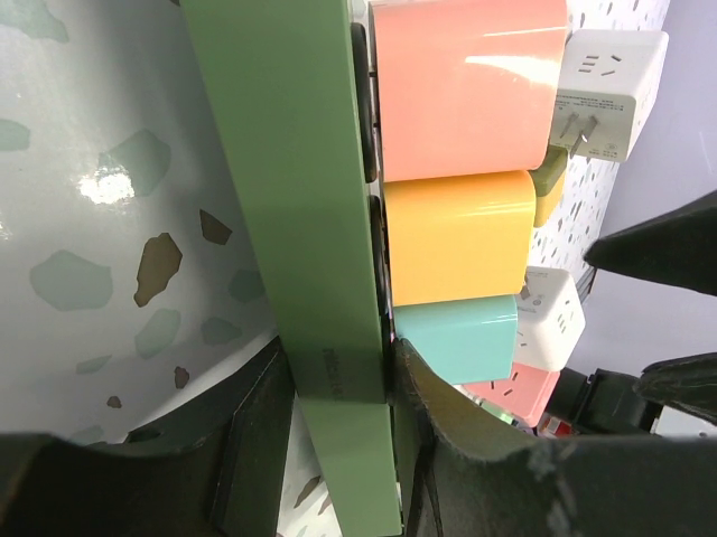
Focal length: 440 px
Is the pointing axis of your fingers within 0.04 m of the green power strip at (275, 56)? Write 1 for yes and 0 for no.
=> 0
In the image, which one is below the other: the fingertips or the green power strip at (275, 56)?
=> the fingertips
